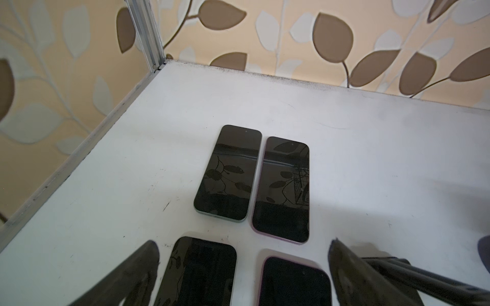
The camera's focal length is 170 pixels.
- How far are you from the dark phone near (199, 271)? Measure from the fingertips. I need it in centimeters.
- Roughly 11.4 centimeters.
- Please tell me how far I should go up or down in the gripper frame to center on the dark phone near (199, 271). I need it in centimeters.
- Down: 9.5 centimeters.
